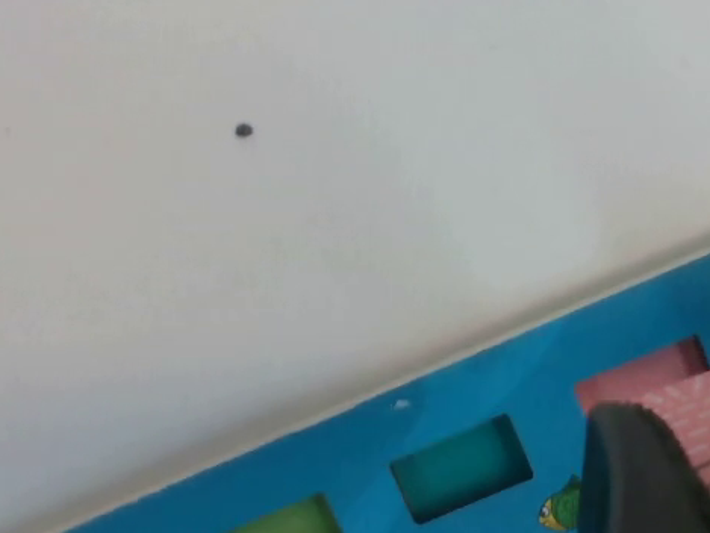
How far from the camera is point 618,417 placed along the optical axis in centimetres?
10.7

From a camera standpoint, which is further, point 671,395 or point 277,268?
point 277,268

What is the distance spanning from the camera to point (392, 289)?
0.584 feet

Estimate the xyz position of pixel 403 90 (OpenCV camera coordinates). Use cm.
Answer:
(0.9, -3.3, 17.3)

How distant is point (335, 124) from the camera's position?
17.4 cm

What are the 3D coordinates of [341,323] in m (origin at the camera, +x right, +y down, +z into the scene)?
(-0.003, 0.011, 0.179)

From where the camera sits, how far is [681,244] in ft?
0.576

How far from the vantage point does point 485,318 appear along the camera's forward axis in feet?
0.585

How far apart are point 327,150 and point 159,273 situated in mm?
40

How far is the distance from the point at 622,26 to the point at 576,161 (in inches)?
1.02

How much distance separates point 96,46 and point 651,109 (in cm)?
10.4

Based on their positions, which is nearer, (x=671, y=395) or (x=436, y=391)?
(x=671, y=395)

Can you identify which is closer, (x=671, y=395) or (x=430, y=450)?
(x=671, y=395)

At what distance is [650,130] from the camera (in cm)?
17.3

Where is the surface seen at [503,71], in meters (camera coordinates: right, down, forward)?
(0.028, -0.036, 0.172)

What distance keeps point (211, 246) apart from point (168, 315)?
16 mm

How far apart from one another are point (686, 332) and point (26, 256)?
4.96 inches

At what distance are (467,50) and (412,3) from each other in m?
0.013

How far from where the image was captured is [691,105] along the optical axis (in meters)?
0.172

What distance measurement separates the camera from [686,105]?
172mm

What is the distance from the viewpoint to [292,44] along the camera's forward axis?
172 mm
